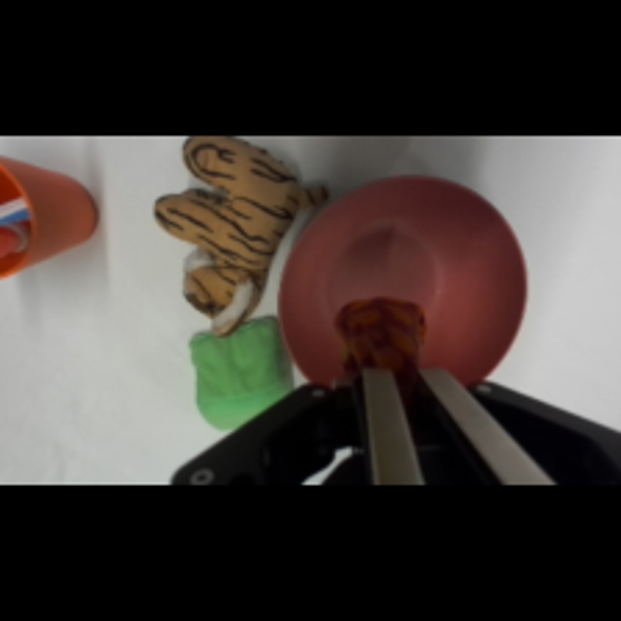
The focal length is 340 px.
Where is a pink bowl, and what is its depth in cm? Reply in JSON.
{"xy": [458, 237], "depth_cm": 25.4}
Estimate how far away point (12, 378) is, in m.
0.316
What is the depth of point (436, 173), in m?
0.266
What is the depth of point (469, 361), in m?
0.270
